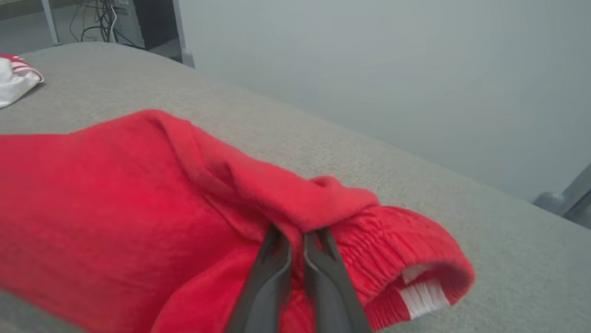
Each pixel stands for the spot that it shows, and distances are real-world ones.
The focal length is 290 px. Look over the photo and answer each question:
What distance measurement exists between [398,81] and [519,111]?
212 millimetres

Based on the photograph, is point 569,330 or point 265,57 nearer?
point 569,330

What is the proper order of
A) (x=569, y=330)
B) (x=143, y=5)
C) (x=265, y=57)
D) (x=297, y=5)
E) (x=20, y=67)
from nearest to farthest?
1. (x=569, y=330)
2. (x=20, y=67)
3. (x=297, y=5)
4. (x=265, y=57)
5. (x=143, y=5)

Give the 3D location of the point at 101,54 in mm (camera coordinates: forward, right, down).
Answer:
(483, -319, -183)

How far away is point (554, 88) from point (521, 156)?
0.124 meters

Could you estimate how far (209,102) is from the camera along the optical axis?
0.374m

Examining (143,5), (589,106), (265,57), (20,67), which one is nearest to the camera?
(20,67)

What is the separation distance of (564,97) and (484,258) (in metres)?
0.393

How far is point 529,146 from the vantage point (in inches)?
19.74

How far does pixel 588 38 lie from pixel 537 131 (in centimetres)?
14.8

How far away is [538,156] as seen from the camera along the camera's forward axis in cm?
50.1

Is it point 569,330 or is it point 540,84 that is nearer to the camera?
point 569,330

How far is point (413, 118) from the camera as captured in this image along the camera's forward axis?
0.590 m

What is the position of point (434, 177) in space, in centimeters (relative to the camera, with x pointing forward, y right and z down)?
(30.1, 14.5, 1.2)

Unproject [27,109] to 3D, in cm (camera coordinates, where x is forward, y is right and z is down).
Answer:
(32.3, -30.4, -6.4)

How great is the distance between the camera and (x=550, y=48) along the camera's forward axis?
1.399 feet

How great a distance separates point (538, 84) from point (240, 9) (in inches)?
23.82

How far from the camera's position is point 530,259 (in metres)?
0.226

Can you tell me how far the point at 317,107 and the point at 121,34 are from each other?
1.035m

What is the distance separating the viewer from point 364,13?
54.7 centimetres

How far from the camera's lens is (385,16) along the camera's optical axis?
1.740ft

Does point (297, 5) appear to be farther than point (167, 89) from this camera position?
Yes

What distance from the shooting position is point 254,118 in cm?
35.2
